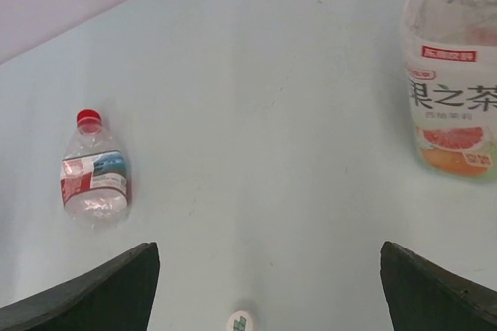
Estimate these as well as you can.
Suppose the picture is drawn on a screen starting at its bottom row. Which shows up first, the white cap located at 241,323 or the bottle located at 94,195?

the white cap

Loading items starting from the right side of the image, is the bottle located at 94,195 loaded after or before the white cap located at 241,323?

after

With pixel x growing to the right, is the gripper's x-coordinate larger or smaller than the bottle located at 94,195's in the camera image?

larger

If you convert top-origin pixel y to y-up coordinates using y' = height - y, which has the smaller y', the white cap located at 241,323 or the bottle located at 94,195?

the white cap

